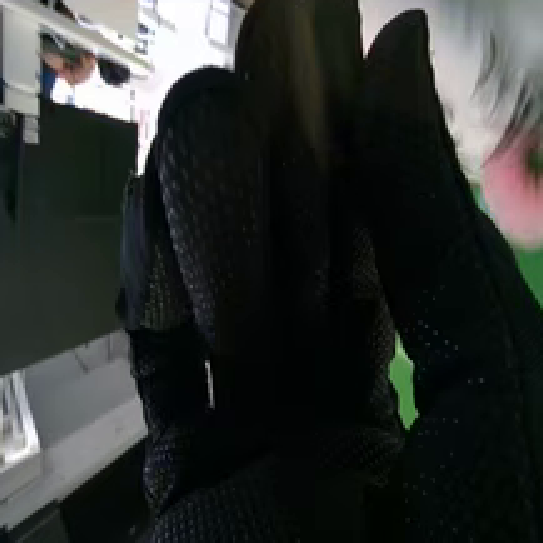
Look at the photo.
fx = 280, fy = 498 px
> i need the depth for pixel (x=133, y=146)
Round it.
0.86 m
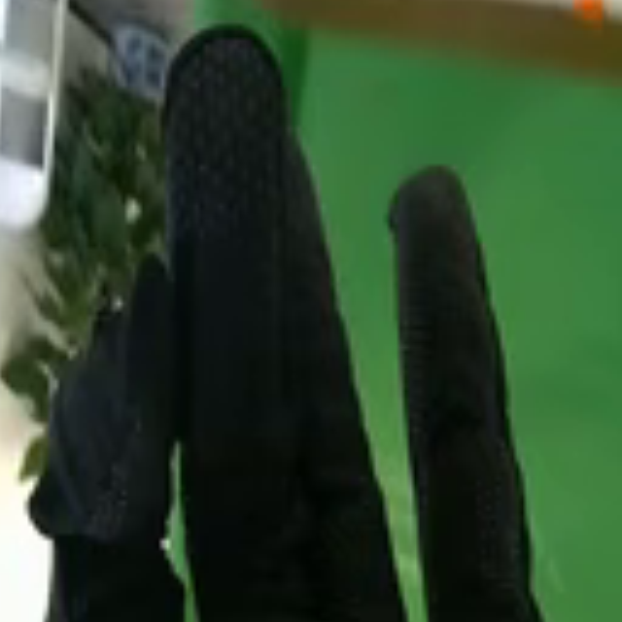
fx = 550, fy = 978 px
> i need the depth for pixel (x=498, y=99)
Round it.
1.06 m
